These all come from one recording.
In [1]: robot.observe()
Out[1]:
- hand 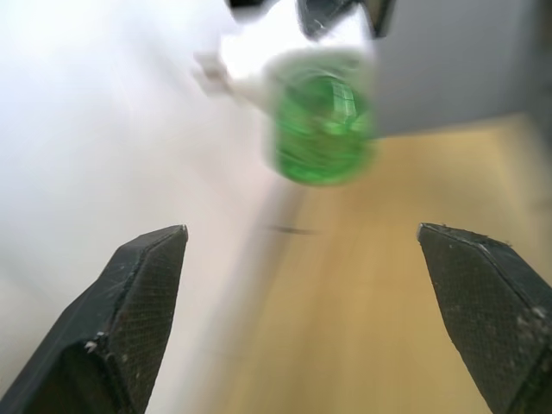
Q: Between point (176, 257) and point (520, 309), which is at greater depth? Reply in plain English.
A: Of the pair point (176, 257) and point (520, 309), the one farther out is point (176, 257).
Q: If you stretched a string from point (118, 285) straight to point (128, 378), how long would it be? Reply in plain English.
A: The Euclidean distance from point (118, 285) to point (128, 378) measures 0.7 in.
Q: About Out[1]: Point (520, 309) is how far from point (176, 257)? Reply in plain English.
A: A straight line from point (176, 257) to point (520, 309) would be 3.1 in long.
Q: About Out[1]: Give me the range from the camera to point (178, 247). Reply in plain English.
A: The depth of point (178, 247) is 3.7 in.
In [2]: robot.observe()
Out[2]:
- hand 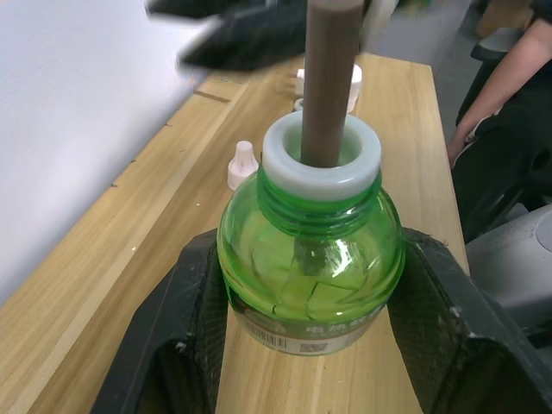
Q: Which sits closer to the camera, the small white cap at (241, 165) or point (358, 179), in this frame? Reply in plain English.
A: Between the small white cap at (241, 165) and point (358, 179), the one closer to the camera is point (358, 179).
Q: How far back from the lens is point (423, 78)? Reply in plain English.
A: The camera sees point (423, 78) at a depth of 20.7 in.
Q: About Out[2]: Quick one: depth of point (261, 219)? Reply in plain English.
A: Point (261, 219) lies at roughly 2.7 in from the camera.
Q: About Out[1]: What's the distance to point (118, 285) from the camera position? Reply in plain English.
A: Point (118, 285) has a depth from the camera of 2.6 in.
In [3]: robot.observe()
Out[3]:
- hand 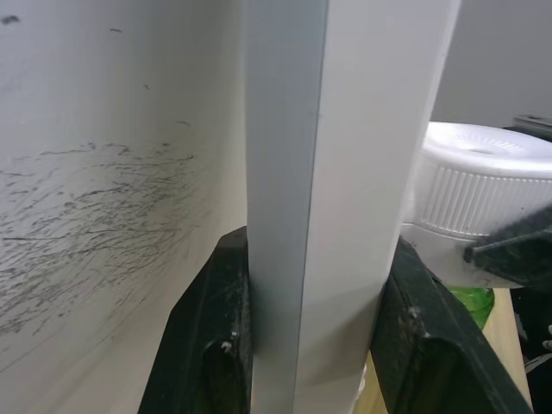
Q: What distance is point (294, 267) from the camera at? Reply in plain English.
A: The scene depth at point (294, 267) is 2.4 in.
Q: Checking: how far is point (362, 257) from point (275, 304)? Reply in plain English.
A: The distance of point (362, 257) from point (275, 304) is about 0.8 in.
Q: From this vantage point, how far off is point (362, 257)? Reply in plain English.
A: From where the picture was taken, point (362, 257) is about 2.4 in away.
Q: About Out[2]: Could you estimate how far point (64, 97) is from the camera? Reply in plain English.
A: The z-distance from the camera to point (64, 97) is 9.2 in.
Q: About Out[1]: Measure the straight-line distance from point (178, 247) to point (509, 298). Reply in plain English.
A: As the crow flies, point (178, 247) to point (509, 298) is 3.1 in.
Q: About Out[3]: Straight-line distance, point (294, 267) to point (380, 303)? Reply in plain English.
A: The vector from point (294, 267) to point (380, 303) has a length of 0.8 in.
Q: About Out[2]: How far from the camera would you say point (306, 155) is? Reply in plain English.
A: From the lens, point (306, 155) is about 2.4 in away.
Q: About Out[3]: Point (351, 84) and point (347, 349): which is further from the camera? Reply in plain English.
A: Out of point (351, 84) and point (347, 349), the one further from the camera is point (347, 349).
